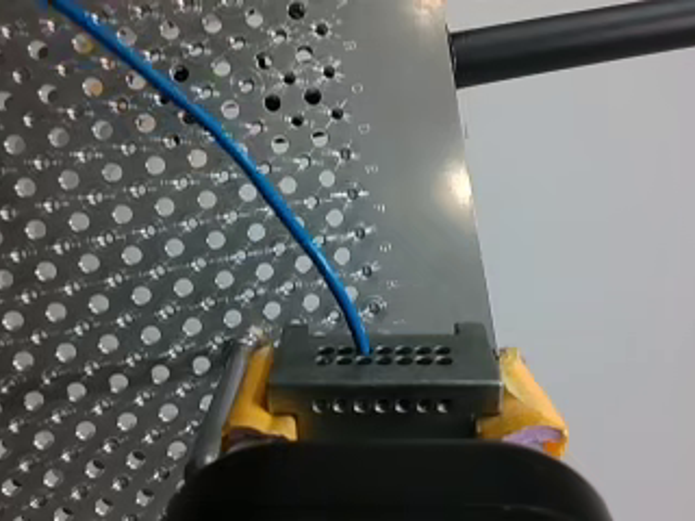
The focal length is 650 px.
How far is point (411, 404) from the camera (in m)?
0.115
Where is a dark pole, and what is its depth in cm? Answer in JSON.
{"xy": [539, 46], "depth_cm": 36.3}
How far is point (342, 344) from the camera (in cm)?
12.5
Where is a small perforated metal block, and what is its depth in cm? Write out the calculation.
Position in the image: (411, 391)
Endpoints: (270, 383), (498, 380)
Apparent size = sqrt((498 - 270)^2 + (383 - 380)^2) = 228 px
True size ≈ 4.0 cm
Depth = focal length * true size / apparent size = 650 * 4.0 / 228 = 11.4 cm
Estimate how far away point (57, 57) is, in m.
0.304
